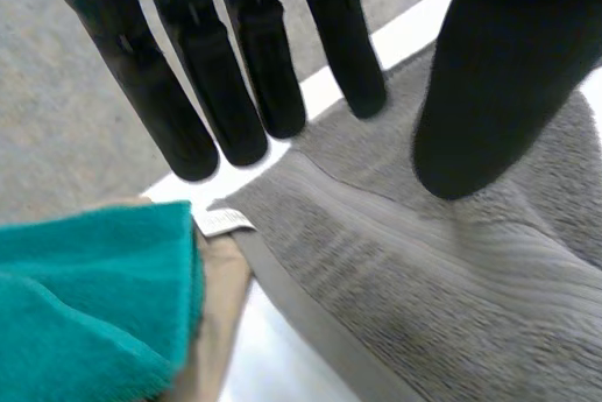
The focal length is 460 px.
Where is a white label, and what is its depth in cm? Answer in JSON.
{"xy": [214, 223], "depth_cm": 36.0}
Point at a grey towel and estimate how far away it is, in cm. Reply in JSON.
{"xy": [403, 255], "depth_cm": 26.6}
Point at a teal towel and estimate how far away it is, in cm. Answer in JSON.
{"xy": [75, 311], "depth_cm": 23.6}
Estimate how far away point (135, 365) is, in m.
0.218
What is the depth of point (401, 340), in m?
0.223
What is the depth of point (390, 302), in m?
0.244
